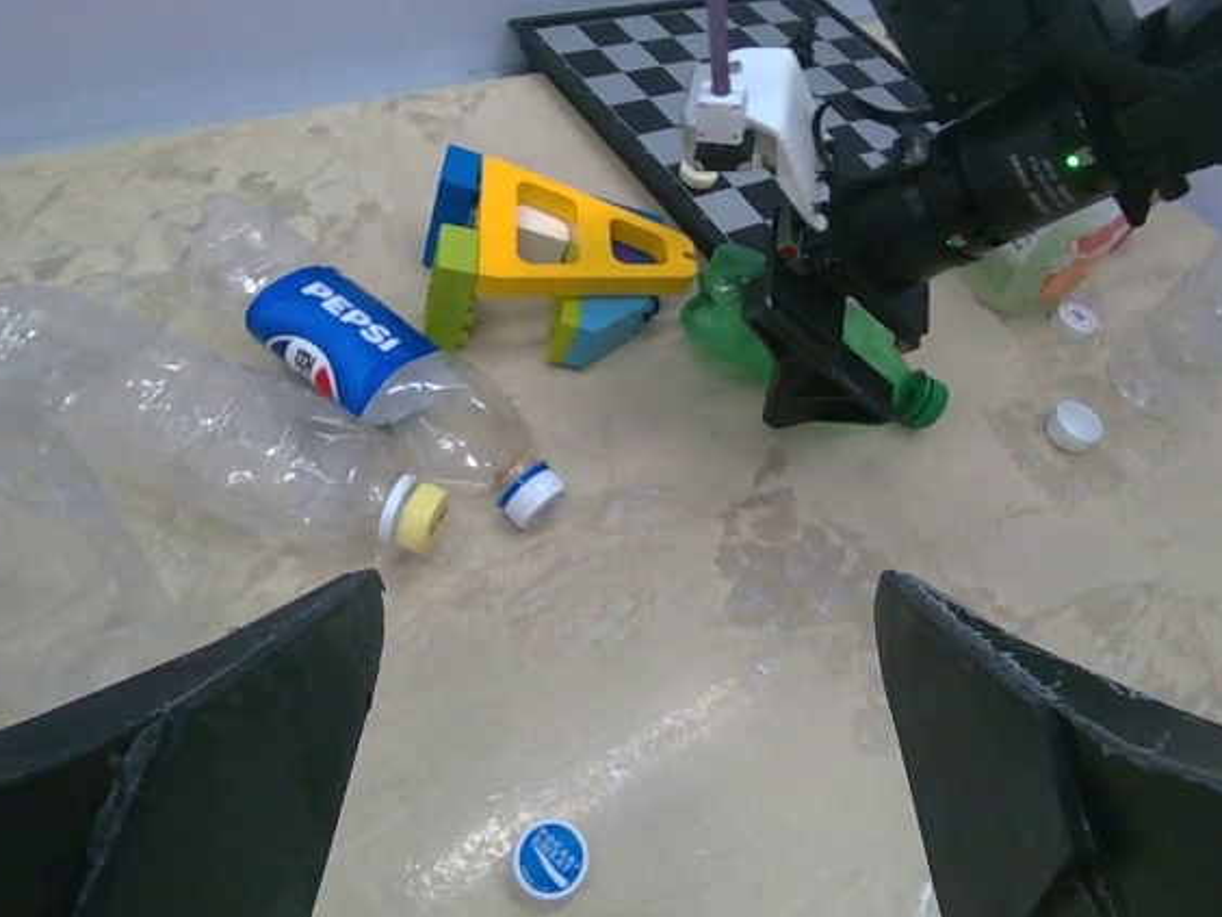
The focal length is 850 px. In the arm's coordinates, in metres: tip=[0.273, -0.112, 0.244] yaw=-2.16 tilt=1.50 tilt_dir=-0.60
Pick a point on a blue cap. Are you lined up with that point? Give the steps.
Blue cap: pixel (551, 855)
Going straight down, the gripper lands at: (530, 864)
Error right in the image ~ 0.007 m
Error up in the image ~ 0.004 m
Image right, in the arm's axes = (cos(yaw), sin(yaw)) = (cos(-2.16), sin(-2.16)) = (-0.556, -0.831)
Image up, in the arm's axes = (-sin(yaw), cos(yaw)) = (0.831, -0.556)
Move = error right * image right + error up * image up = 0.007 * (-0.556, -0.831) + 0.004 * (0.831, -0.556) = (-0.001, -0.008) m
Goal = tip + move = (0.273, -0.112) + (-0.001, -0.008) = (0.272, -0.120) m
Length of the move = sqrt((-0.001)**2 + (-0.008)**2) = 0.008 m
Lined up (within 0.02 m)? 0.008 < 0.02, so yes
